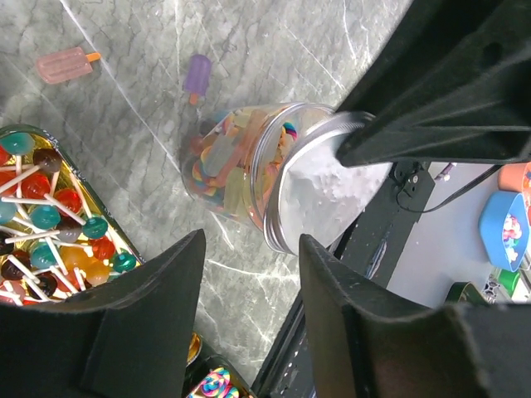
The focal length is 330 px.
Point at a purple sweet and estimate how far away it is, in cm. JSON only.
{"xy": [196, 83], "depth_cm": 23.7}
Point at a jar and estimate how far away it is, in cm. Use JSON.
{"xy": [231, 159], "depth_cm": 19.0}
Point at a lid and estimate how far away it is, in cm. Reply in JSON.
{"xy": [318, 198], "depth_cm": 16.9}
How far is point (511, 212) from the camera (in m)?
0.628
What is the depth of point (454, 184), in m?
0.510
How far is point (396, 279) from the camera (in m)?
0.455
